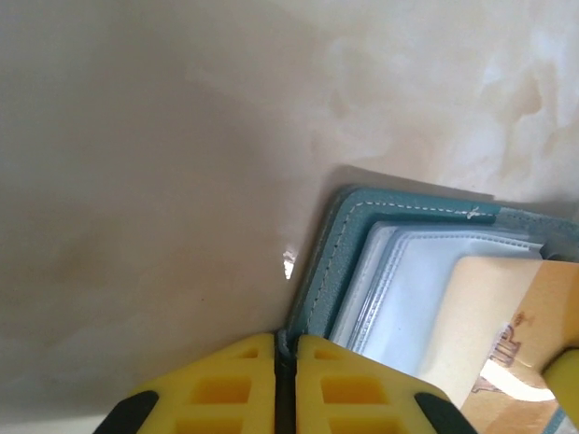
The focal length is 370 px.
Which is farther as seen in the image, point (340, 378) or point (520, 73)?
point (520, 73)

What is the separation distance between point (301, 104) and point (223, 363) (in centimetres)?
5.3

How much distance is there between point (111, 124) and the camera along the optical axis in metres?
0.06

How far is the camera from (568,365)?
11.5 centimetres

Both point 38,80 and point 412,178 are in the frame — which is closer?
point 38,80

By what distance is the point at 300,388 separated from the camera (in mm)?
65

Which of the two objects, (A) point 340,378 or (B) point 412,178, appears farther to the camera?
(B) point 412,178

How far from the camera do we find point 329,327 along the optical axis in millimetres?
91

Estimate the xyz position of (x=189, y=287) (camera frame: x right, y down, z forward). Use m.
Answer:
(-0.021, 0.015, 0.076)

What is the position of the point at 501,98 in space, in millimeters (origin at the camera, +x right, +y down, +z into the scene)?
(52, -29, 91)

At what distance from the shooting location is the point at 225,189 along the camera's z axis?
70 mm

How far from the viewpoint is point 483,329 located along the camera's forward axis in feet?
0.36

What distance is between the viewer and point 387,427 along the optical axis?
58mm

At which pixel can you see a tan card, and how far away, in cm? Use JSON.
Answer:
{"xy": [490, 329], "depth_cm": 11.2}

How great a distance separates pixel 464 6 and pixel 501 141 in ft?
0.13

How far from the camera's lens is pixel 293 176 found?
0.07 metres

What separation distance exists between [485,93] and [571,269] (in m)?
0.06
